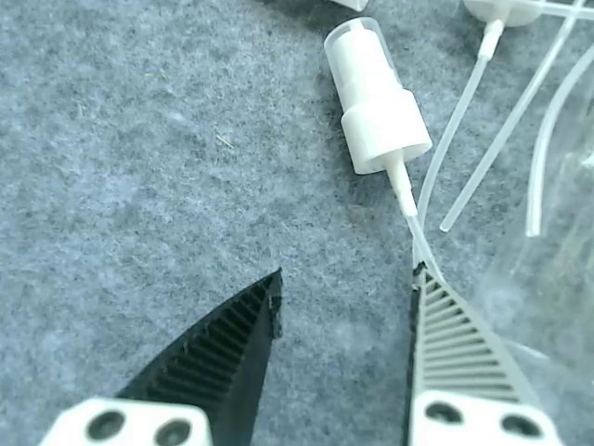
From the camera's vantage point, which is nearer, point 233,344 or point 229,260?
point 233,344

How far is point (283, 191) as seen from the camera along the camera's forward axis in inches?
5.39

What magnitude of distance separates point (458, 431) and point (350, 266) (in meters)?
0.067

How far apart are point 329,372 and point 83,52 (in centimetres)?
13.3

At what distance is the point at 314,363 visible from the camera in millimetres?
134

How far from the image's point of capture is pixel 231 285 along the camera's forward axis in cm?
13.6

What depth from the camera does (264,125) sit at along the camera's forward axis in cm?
13.8

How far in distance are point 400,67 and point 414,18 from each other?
1.7 centimetres

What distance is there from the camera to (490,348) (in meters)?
0.096

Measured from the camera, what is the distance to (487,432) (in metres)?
0.072

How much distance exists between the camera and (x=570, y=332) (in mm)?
132

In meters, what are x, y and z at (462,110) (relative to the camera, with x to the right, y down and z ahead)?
(0.054, -0.037, 0.136)

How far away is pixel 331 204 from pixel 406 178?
25mm

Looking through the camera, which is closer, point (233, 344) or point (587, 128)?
point (233, 344)

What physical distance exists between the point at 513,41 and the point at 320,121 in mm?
68

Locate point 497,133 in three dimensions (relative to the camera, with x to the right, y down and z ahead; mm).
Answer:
(65, -29, 136)

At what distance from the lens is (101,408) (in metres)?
0.074

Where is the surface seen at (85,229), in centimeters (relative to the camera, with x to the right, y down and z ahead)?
(-6.9, 0.2, 13.8)

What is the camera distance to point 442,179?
0.136 m

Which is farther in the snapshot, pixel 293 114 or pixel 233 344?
pixel 293 114

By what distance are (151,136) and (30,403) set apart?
95 millimetres
